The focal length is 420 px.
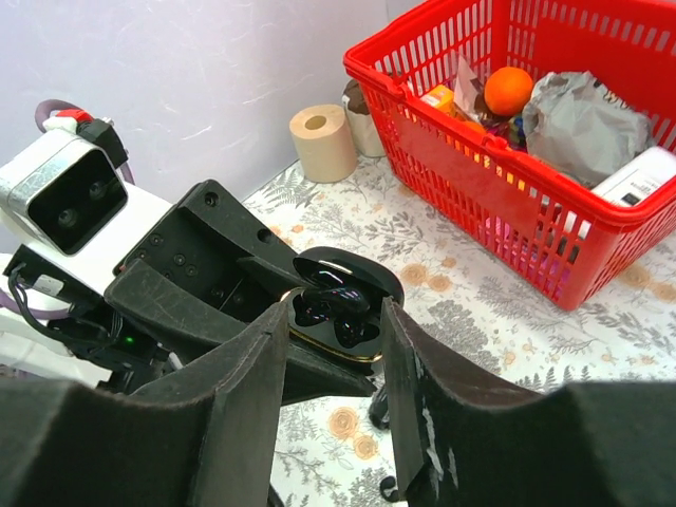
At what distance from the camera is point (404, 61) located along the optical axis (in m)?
0.641

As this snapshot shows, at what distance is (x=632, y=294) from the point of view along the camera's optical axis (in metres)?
0.532

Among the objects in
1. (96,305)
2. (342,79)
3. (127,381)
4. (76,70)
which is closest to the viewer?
(96,305)

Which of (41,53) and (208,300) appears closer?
(208,300)

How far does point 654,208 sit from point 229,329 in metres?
0.339

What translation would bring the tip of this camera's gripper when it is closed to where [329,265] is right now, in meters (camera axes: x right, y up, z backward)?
(-0.003, 0.016, -0.027)

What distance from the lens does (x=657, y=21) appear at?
0.501 metres

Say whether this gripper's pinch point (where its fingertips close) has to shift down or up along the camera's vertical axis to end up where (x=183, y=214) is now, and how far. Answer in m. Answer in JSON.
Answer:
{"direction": "up", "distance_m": 0.041}

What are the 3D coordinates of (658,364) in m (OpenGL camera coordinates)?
(0.372, -0.124, -0.477)

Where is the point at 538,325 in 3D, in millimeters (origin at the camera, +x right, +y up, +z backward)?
(261, -88, -539)

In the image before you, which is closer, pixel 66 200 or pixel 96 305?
pixel 66 200

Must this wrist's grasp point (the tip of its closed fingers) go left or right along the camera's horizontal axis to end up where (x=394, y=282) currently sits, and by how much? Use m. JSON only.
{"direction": "right", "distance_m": 0.024}

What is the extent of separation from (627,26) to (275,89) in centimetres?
56.6

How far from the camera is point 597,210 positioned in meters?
0.342

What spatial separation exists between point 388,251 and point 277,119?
0.377m

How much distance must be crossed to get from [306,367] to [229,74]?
27.05 inches

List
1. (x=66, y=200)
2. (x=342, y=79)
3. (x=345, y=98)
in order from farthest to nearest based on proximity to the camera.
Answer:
(x=342, y=79)
(x=345, y=98)
(x=66, y=200)

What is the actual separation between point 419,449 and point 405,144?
0.580m

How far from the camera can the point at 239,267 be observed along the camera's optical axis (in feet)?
0.743

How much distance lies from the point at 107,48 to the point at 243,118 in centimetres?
25.2

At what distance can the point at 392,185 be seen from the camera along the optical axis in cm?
75.3

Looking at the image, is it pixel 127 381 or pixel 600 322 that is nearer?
pixel 127 381

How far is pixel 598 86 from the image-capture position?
58.6 cm

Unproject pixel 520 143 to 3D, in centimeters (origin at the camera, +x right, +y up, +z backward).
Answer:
(30.4, 19.2, -68.9)

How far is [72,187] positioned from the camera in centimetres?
17.3

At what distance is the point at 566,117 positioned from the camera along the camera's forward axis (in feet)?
1.768

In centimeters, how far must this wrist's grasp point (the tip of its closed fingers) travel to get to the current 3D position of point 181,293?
8.1
